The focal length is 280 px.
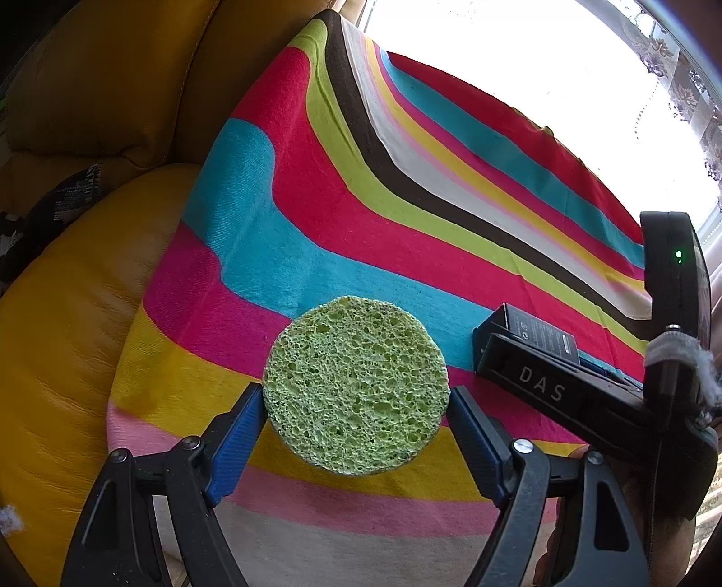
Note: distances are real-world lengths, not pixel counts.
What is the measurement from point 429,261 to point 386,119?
19.0cm

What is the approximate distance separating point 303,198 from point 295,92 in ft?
0.257

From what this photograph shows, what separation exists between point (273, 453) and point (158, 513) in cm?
7.2

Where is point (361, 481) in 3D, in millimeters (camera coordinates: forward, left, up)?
(122, -3, -85)

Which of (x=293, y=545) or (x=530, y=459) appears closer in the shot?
(x=530, y=459)

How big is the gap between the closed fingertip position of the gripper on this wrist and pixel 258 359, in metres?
0.054

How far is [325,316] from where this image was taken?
4.82 inches

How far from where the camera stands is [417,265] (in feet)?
0.722

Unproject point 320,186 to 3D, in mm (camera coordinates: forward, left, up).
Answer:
(196, 27, 96)

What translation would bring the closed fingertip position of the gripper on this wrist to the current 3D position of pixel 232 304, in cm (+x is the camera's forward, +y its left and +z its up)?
(1.6, 7.0, 3.9)

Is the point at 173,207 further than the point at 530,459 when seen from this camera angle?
Yes

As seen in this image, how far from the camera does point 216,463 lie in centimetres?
6.5

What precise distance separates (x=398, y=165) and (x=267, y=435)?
11.41 inches

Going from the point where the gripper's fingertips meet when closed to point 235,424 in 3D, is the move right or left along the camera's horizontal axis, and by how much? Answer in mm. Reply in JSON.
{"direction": "left", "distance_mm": 40}

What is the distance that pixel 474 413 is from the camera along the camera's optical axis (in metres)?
0.089

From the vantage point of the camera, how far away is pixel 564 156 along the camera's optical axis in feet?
1.148

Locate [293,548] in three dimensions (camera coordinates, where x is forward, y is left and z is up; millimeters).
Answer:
(94, 30, -111)

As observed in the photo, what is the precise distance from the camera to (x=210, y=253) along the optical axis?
11.0 cm

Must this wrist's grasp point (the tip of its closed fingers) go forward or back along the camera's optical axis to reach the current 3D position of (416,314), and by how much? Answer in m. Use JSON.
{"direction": "forward", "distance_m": 0.060}

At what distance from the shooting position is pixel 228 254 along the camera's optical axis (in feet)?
0.405

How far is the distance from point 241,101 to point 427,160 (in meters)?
0.271

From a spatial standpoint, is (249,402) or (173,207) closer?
(249,402)

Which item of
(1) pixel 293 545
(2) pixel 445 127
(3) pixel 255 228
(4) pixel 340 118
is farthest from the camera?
(2) pixel 445 127

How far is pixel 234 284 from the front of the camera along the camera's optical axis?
14.9 cm

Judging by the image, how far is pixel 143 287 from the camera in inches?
5.04

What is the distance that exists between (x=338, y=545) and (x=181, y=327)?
12.8cm

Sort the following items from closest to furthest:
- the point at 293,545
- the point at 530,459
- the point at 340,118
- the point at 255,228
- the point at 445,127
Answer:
the point at 530,459
the point at 293,545
the point at 255,228
the point at 340,118
the point at 445,127
